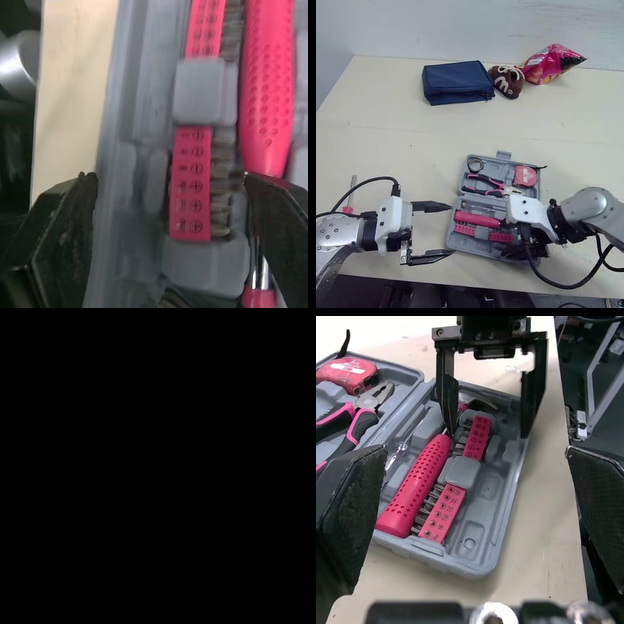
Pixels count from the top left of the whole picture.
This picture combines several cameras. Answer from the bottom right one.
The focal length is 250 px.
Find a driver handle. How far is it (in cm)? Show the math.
Pixel: (416, 483)
Endpoints: (405, 479), (429, 491)
Size in the image = sqrt((429 - 405)^2 + (491 - 479)^2) = 27 px
Physical size: about 2.1 cm
Distance from the camera = focal length * physical size / size in the image = 250 * 2.1 / 27 = 19.4 cm
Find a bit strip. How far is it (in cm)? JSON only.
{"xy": [474, 438], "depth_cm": 22.4}
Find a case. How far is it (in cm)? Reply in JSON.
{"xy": [483, 509], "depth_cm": 18.8}
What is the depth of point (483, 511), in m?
0.187
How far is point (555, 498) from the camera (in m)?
0.211
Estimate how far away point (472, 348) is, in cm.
20.9
